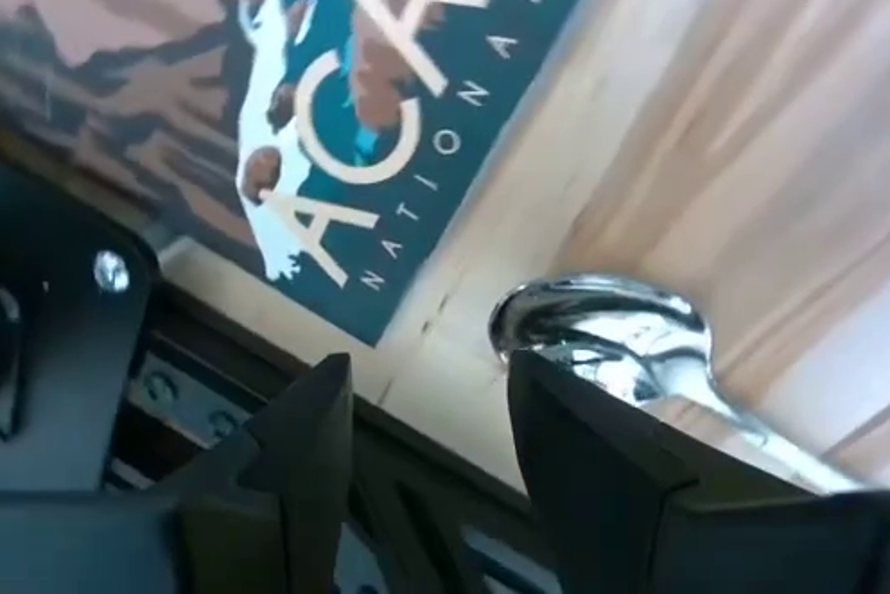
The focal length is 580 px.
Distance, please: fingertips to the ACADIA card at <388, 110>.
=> 5.8 cm
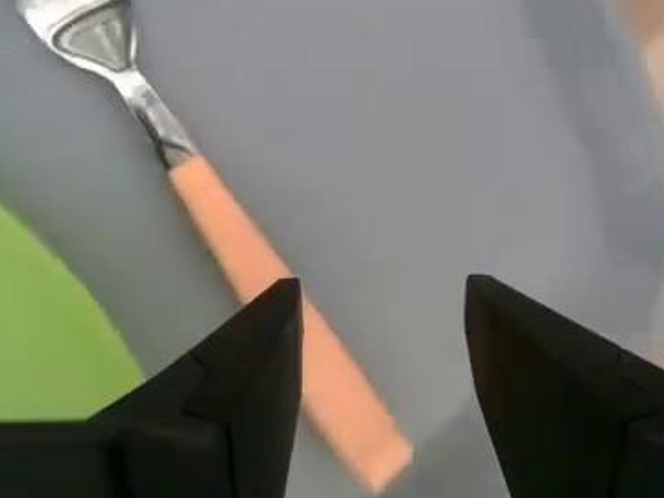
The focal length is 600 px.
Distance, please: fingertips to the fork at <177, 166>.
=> 7.5 cm
